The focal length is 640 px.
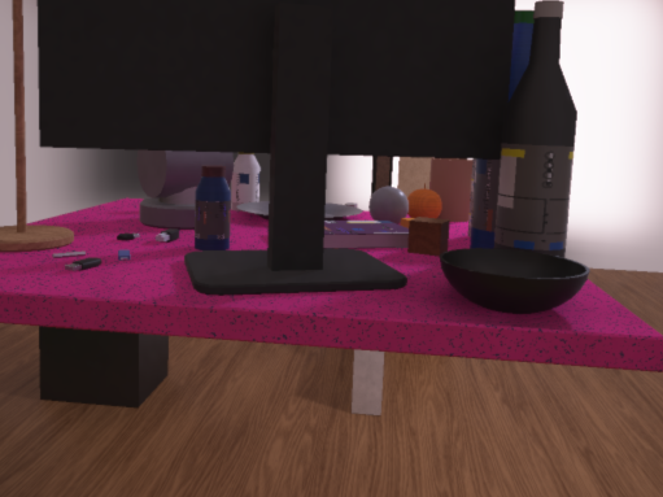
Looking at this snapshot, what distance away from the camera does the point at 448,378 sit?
2.85 metres

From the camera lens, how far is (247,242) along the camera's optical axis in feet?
2.89

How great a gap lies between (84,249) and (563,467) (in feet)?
6.10

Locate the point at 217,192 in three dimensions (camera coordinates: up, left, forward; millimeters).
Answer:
(70, 142, 794)

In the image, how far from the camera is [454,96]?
0.72 m

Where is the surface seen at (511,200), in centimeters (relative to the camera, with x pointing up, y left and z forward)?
(5.2, -19.3, 69.1)

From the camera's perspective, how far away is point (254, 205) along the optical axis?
3.822ft

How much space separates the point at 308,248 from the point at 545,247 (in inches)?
9.89

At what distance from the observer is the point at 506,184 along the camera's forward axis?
2.283ft

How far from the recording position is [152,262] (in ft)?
2.39

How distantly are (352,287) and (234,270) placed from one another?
0.12 m

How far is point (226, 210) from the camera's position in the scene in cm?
80.7

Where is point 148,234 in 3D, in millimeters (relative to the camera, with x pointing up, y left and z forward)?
(20, 259, 906)

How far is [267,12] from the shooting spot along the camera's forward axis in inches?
25.27

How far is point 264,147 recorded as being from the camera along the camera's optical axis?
66.8cm

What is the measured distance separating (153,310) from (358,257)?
0.27 m
